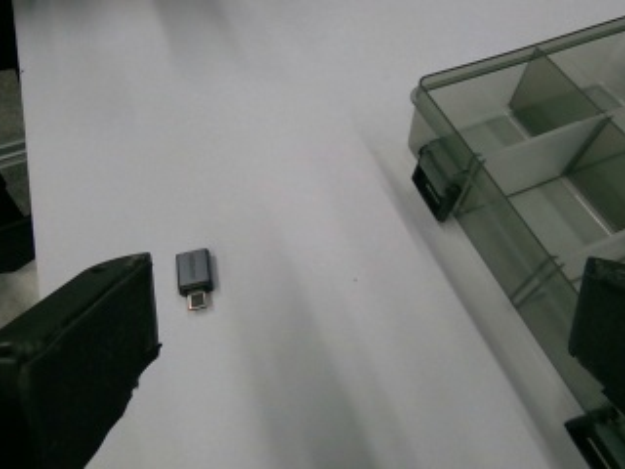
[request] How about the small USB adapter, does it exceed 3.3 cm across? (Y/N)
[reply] N
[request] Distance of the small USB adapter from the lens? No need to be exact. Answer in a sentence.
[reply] I'd say 18 cm.
